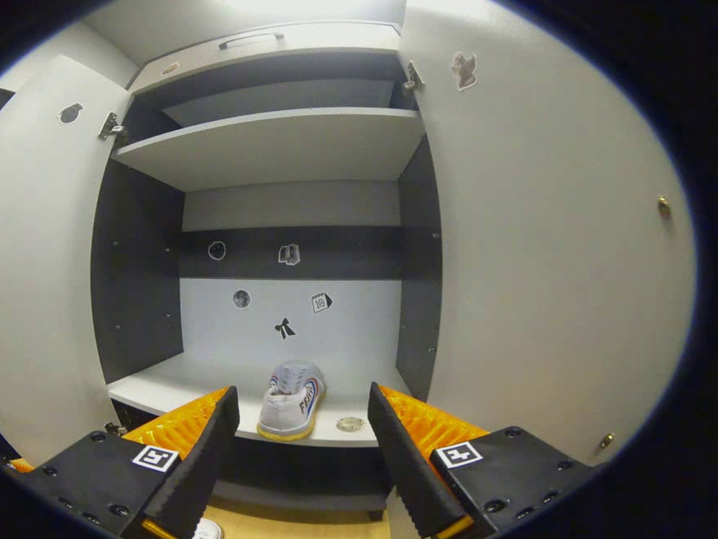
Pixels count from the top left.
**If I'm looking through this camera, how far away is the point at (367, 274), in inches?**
20.3 in

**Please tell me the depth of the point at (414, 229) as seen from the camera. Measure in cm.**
42.2 cm

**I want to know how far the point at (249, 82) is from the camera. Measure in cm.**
31.2 cm

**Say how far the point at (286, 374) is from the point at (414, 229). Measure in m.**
0.327 m

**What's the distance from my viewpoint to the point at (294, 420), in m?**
0.236 m

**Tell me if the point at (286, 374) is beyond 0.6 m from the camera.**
no

